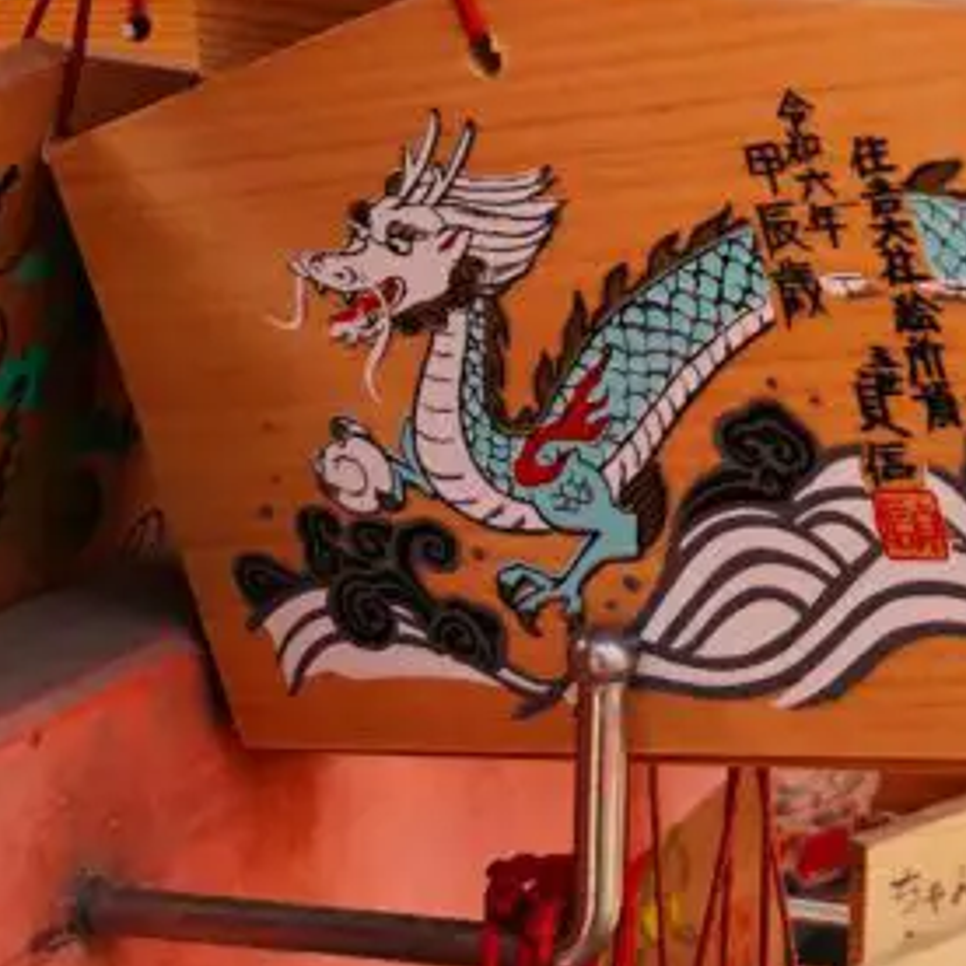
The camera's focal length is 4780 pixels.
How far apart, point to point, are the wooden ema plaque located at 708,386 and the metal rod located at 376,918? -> The wooden ema plaque located at 708,386 and the metal rod located at 376,918 are 7.8 cm apart.
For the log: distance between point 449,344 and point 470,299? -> The estimated distance from point 470,299 to point 449,344 is 0.7 cm.
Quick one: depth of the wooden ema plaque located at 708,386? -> The distance between the lens and the wooden ema plaque located at 708,386 is 57.0 cm.
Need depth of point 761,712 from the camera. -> The camera sees point 761,712 at a depth of 58.0 cm.
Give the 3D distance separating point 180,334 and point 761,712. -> The straight-line distance between point 180,334 and point 761,712 is 8.5 cm.
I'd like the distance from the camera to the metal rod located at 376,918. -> Seen from the camera, the metal rod located at 376,918 lies at a depth of 58.1 cm.
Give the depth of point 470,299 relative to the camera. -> The estimated depth of point 470,299 from the camera is 57.0 cm.
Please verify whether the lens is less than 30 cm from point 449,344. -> No.
